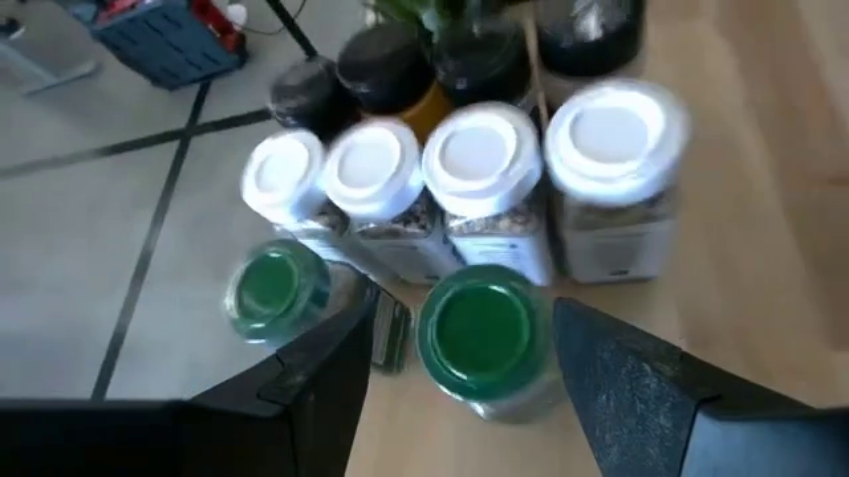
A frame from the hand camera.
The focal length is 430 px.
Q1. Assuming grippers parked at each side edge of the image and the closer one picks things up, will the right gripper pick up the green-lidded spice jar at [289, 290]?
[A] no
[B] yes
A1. [A]

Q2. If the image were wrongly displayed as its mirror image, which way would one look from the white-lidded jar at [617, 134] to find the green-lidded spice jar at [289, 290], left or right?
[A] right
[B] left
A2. [A]

